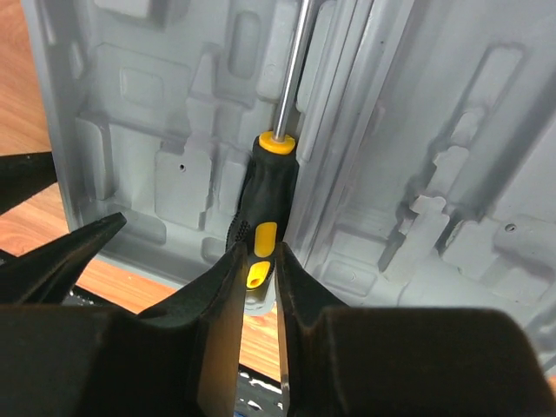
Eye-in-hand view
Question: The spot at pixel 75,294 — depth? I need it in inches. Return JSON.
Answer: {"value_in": 10.5}

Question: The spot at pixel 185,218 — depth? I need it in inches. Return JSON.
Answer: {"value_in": 6.5}

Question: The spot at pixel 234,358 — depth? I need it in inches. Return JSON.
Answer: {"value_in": 4.2}

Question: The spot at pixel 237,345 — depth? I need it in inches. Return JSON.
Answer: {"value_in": 4.7}

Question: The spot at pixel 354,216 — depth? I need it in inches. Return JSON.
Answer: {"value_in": 6.0}

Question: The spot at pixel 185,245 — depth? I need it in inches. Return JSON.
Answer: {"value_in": 7.4}

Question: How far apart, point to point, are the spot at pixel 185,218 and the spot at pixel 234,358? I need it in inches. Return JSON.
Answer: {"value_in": 3.1}

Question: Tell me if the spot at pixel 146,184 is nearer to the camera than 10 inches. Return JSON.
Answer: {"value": true}

